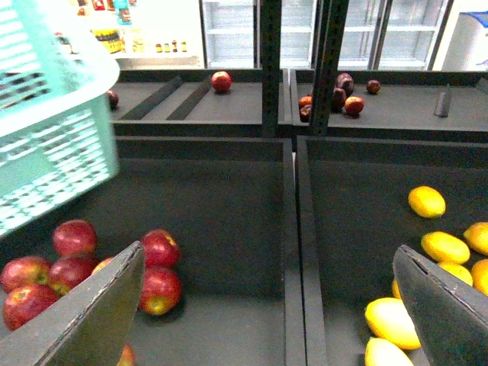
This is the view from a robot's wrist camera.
[request] The gripper tips — how far from the paler yellow fruit at [382, 352]?
A. 23.2 centimetres B. 7.7 centimetres C. 13.3 centimetres D. 40.3 centimetres
[reply] D.
[request] The gripper tips — how far from the basket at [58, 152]?
A. 35.0 centimetres B. 12.4 centimetres C. 20.9 centimetres
[reply] A.
